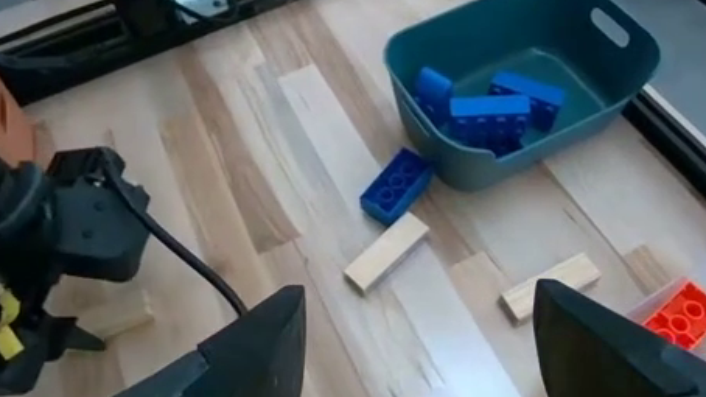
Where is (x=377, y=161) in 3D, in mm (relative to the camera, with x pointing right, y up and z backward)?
(23, 34, -472)

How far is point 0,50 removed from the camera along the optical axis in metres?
0.581

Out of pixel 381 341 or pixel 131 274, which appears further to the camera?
pixel 381 341

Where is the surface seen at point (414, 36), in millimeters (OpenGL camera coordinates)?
(55, 143, -453)

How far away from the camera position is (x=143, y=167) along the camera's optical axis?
495mm

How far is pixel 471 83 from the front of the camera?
19.97 inches

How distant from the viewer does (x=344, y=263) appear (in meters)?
0.421

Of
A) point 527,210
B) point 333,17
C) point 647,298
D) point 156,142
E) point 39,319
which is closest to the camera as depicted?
point 39,319

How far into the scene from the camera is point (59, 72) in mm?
549

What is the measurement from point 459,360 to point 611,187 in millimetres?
206

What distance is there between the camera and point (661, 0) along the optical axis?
1852 mm

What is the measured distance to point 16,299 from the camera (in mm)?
305

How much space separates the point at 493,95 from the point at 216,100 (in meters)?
0.283

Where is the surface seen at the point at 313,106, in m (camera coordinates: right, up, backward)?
(-0.040, 0.092, -0.515)

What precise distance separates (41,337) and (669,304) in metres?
0.418

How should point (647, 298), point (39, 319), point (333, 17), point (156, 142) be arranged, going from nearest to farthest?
1. point (39, 319)
2. point (647, 298)
3. point (156, 142)
4. point (333, 17)

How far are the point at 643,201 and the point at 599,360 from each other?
40.7 cm

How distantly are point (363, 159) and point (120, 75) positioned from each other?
301 millimetres

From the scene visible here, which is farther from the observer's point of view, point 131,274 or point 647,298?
point 647,298

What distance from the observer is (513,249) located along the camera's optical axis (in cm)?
41.3

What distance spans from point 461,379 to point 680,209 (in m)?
0.239

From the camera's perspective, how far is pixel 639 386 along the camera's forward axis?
0.218 ft

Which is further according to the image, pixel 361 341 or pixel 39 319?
pixel 361 341
